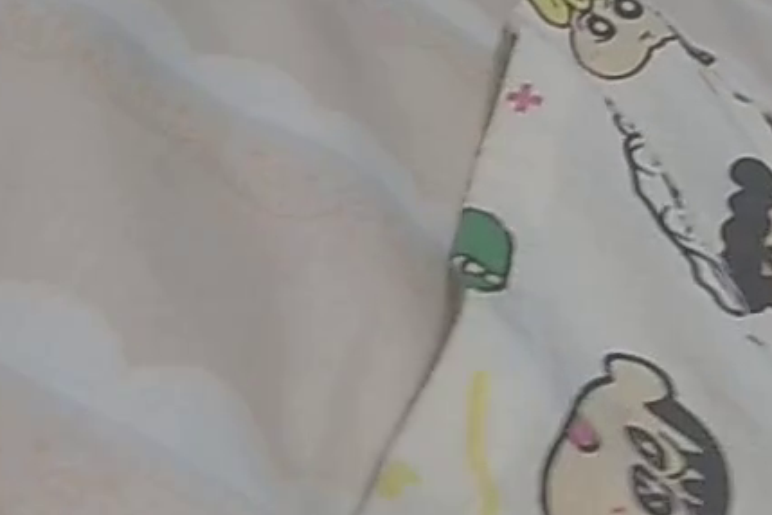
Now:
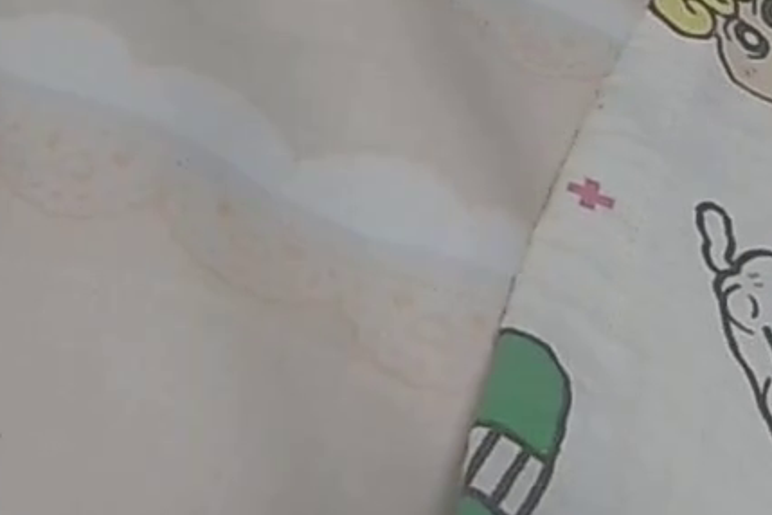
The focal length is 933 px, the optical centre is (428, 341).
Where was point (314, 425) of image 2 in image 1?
[181, 213]
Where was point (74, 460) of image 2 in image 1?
[4, 201]
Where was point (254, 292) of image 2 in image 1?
[151, 126]
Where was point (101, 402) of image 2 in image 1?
[29, 171]
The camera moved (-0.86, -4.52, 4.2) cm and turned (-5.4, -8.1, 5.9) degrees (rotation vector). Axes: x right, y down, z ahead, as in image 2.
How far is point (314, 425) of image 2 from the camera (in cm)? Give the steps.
Same point in image 1: (181, 213)
Lens distortion: small
With the camera's turn undone = (181, 213) rotated by (5.4, 8.1, -5.9) degrees = (299, 146)
Disparity in y = 146 - 425 = -279 px
Pixels from centre = 146 - 341 = -195 px
Depth = (focal length * move down - pixels from centre * move ahead) / disparity = (933 * (-4.52) - (-195) * 4.2) / (-279) = (-4217.16 - (-819)) / (-279) = -3398.16 / (-279) = 12.2 cm
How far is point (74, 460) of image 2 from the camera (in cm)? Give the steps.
Same point in image 1: (4, 201)
Lens distortion: too large to triangulate
Depth by eye ~ 10.9 cm
